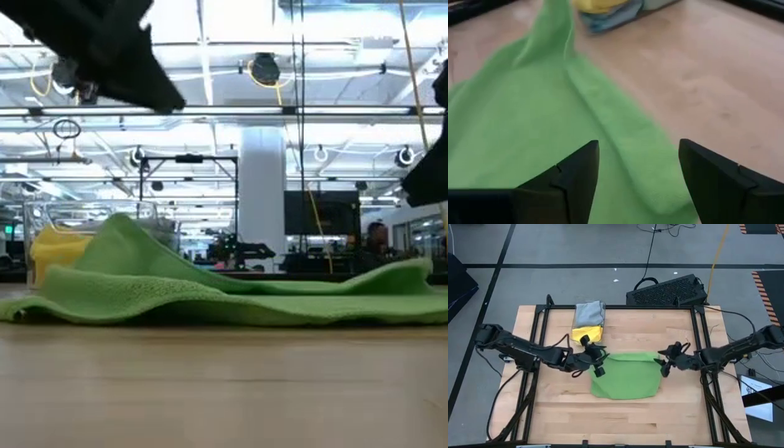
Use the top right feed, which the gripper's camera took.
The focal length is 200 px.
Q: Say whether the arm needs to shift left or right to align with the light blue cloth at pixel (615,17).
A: Left.
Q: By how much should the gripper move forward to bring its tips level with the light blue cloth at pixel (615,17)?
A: Around 29.7 cm.
